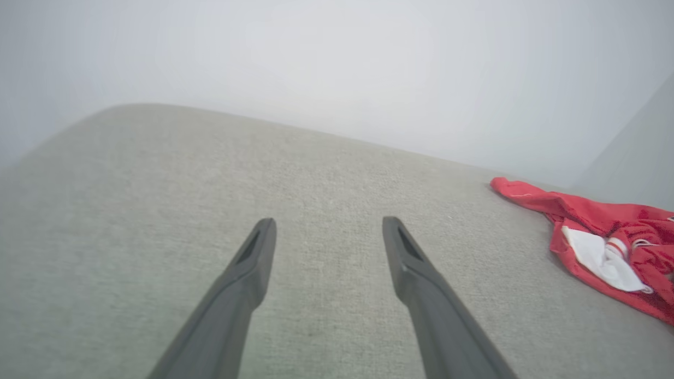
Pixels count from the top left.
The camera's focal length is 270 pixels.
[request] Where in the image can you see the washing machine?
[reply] No washing machine in this image.
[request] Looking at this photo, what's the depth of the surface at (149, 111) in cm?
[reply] 36.7 cm.
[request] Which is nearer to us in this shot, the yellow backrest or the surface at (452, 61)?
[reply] Yellow backrest not visible.
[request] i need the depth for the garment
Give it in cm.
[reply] 30.9 cm.
